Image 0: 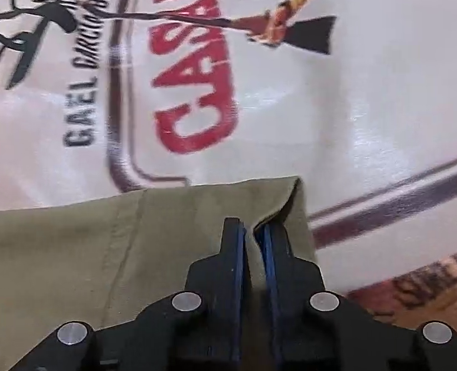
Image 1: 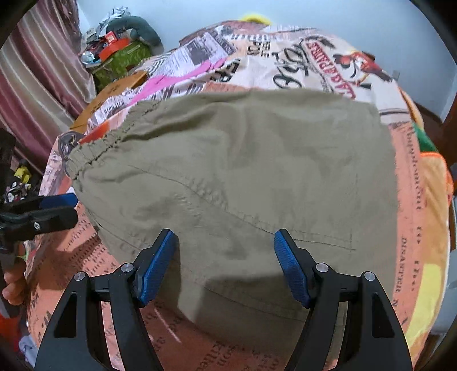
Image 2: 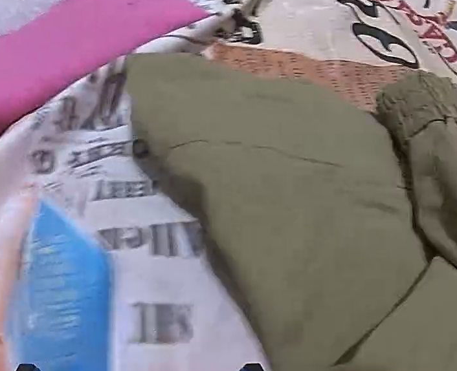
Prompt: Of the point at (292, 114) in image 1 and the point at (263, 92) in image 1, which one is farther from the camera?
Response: point at (263, 92) in image 1

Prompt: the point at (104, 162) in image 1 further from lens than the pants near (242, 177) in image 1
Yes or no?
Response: Yes

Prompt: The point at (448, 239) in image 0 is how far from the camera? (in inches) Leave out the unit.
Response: 4.0

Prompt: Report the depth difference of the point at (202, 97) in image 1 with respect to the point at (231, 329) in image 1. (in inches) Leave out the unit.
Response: 5.2

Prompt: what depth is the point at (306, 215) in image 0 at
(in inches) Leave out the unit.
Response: 4.5

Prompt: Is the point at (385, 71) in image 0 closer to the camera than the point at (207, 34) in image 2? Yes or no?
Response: Yes

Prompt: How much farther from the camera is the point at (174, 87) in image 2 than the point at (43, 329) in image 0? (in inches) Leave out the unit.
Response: 3.2

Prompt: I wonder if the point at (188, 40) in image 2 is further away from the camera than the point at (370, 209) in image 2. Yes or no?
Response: Yes

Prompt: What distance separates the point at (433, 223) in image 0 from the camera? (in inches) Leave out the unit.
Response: 4.1

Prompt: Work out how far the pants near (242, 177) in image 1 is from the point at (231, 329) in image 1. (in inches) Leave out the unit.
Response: 4.6

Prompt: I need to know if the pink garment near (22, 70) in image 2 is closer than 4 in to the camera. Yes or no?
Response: No

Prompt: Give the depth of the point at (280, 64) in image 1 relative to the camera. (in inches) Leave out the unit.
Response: 11.0

